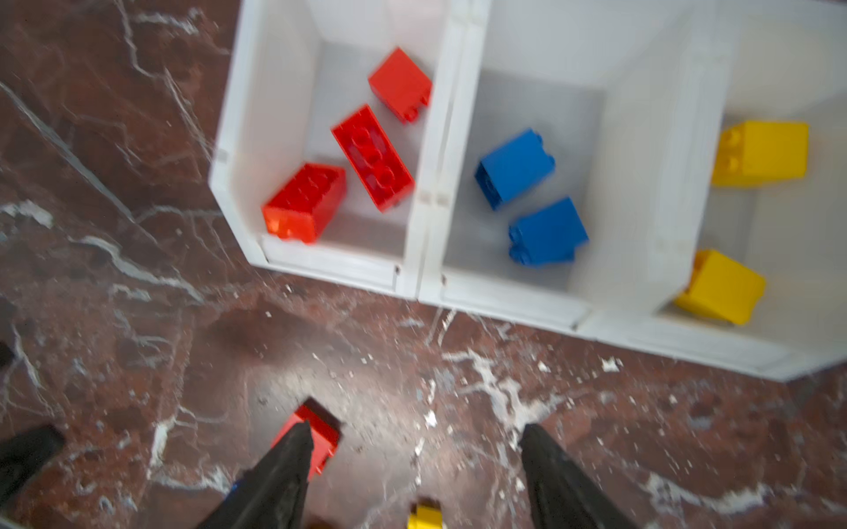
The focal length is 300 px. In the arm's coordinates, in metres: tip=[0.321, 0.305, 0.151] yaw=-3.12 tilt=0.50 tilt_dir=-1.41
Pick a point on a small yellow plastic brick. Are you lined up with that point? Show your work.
Small yellow plastic brick: pixel (763, 151)
Spot straight below the gripper: (423, 339)
Offset right in the picture ≈ 0.216 m
Offset up in the picture ≈ 0.119 m
Picture right, in the arm's axes = (cos(yaw), sin(yaw)) = (cos(-3.12), sin(-3.12)) = (-1.000, -0.022)
Picture up, in the arm's axes = (-sin(yaw), cos(yaw)) = (0.022, -1.000)
Move = offset right · picture right + offset up · picture up = 0.216 · (-1.000, -0.022) + 0.119 · (0.022, -1.000) = (-0.213, -0.124) m
New position = tip + move = (0.321, 0.305) + (-0.213, -0.124) = (0.108, 0.181) m
Length of the move = √((-0.213)² + (-0.124)²) = 0.246 m
Lined up (within 0.02 m)? 0.246 ≥ 0.02, so no
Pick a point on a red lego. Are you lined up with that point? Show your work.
Red lego: pixel (360, 135)
Spot straight below the gripper: (423, 339)
Offset right in the picture ≈ -0.044 m
Offset up in the picture ≈ 0.141 m
Picture right, in the arm's axes = (cos(yaw), sin(yaw)) = (cos(-3.12), sin(-3.12)) = (-1.000, -0.022)
Picture up, in the arm's axes = (-sin(yaw), cos(yaw)) = (0.022, -1.000)
Move = offset right · picture right + offset up · picture up = -0.044 · (-1.000, -0.022) + 0.141 · (0.022, -1.000) = (0.047, -0.140) m
New position = tip + move = (0.321, 0.305) + (0.047, -0.140) = (0.368, 0.165) m
Length of the move = √(0.047² + (-0.140)²) = 0.148 m
Lined up (within 0.02 m)? 0.148 ≥ 0.02, so no
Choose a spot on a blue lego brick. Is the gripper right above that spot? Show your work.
Blue lego brick: pixel (519, 164)
Spot straight below the gripper: (423, 339)
Offset right in the picture ≈ 0.063 m
Offset up in the picture ≈ 0.115 m
Picture right, in the arm's axes = (cos(yaw), sin(yaw)) = (cos(-3.12), sin(-3.12)) = (-1.000, -0.022)
Picture up, in the arm's axes = (-sin(yaw), cos(yaw)) = (0.022, -1.000)
Move = offset right · picture right + offset up · picture up = 0.063 · (-1.000, -0.022) + 0.115 · (0.022, -1.000) = (-0.060, -0.116) m
New position = tip + move = (0.321, 0.305) + (-0.060, -0.116) = (0.261, 0.189) m
Length of the move = √((-0.060)² + (-0.116)²) = 0.131 m
Lined up (within 0.02 m)? 0.131 ≥ 0.02, so no
